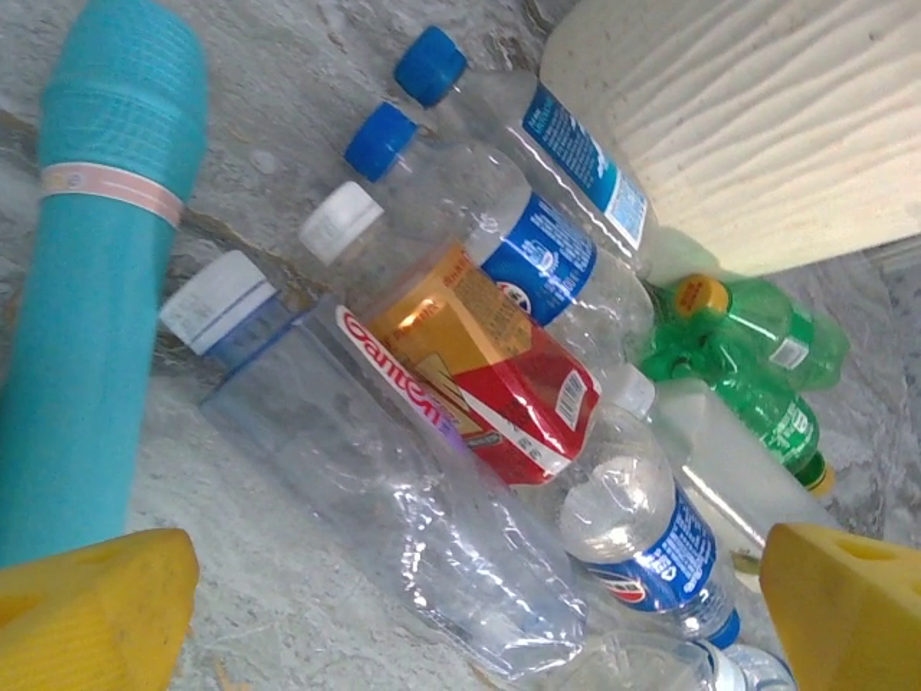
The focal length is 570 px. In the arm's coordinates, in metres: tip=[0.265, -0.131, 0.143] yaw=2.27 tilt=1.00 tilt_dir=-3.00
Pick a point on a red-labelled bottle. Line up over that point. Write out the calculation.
Red-labelled bottle: pixel (491, 366)
Where the gripper would land: (235, 555)
Offset right in the picture: about 0.063 m
Offset up in the picture: about 0.064 m
Picture right, in the arm's axes = (cos(yaw), sin(yaw)) = (cos(2.27), sin(2.27)) = (-0.644, 0.765)
Picture up, in the arm's axes = (-sin(yaw), cos(yaw)) = (-0.765, -0.644)
Move = offset right * picture right + offset up * picture up = 0.063 * (-0.644, 0.765) + 0.064 * (-0.765, -0.644) = (-0.090, 0.007) m
Target = tip + move = (0.265, -0.131) + (-0.090, 0.007) = (0.175, -0.124) m
Distance to move = sqrt((-0.090)^2 + 0.007^2) = 0.090 m
Lined up already (within 0.02 m)? 0.090 >= 0.02, so no
